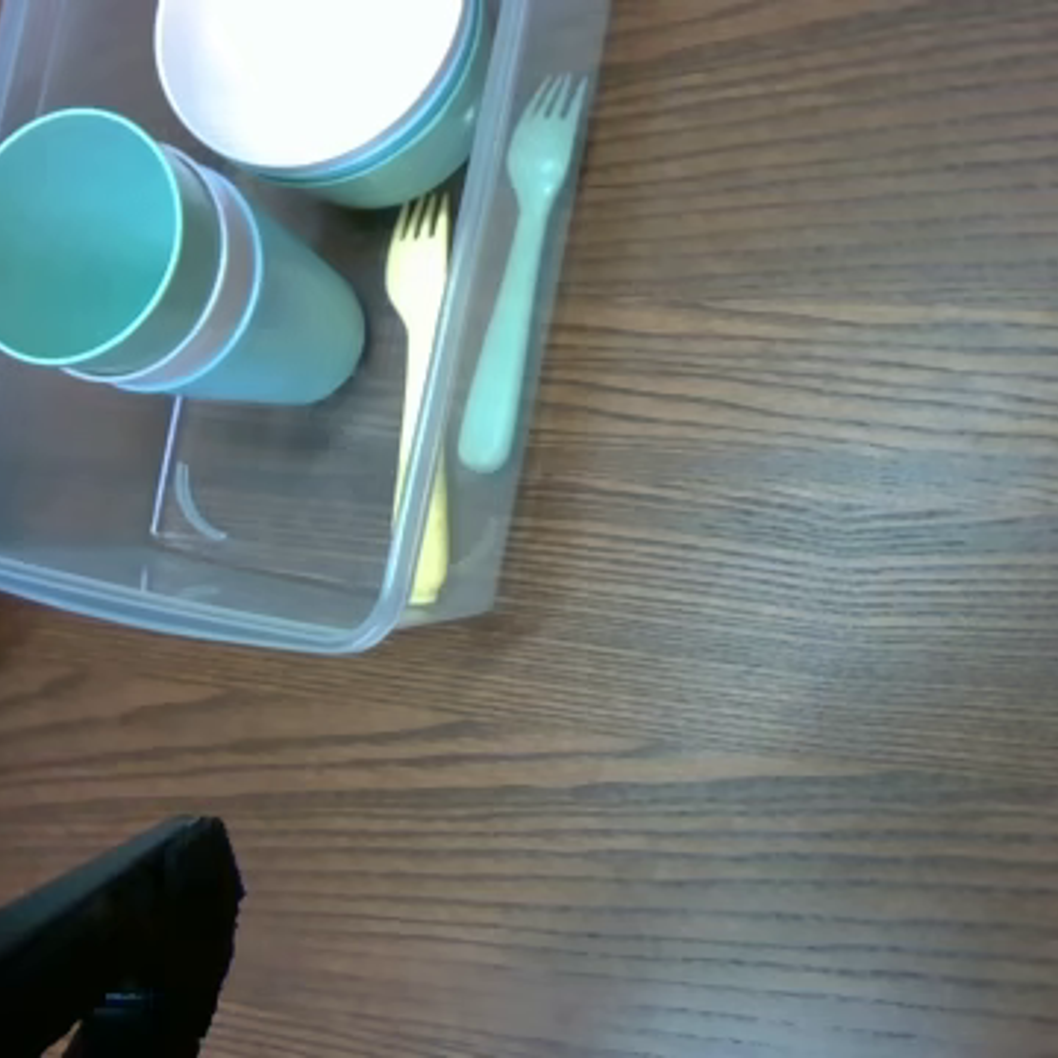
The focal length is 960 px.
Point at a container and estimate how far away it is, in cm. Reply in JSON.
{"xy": [201, 518], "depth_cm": 39.6}
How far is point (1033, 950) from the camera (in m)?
0.310
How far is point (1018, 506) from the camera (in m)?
0.325
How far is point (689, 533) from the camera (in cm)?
35.0
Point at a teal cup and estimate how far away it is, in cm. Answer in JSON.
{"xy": [83, 239], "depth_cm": 30.7}
